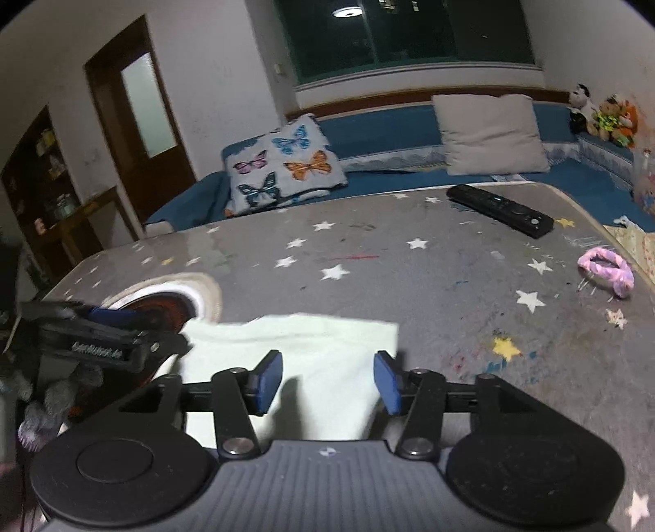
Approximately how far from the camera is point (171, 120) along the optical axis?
72.73 inches

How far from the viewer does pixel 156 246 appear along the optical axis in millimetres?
562

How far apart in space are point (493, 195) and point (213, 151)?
6.966 ft

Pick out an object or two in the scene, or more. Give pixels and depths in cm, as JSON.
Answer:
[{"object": "star-patterned table", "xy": [369, 287], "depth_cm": 28.5}, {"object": "black remote", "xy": [500, 210], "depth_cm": 32.2}]

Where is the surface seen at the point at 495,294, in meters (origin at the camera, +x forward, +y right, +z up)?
(0.234, 0.144, -0.009)

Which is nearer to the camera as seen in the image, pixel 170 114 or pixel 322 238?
pixel 322 238

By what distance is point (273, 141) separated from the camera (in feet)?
5.174

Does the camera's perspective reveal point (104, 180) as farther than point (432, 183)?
Yes

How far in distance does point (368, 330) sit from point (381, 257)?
16.4 centimetres

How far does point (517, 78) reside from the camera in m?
1.625

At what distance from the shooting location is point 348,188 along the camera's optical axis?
1.539 meters

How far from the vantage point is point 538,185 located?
388 mm

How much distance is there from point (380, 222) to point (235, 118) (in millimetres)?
1908

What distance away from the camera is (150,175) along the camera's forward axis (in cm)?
237.8

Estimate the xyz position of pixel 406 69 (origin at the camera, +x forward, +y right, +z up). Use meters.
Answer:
(1.839, 0.597, 1.636)

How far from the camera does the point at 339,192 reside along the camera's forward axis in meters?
1.512

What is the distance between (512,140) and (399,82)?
110.3 cm

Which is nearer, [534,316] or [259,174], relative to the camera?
[534,316]
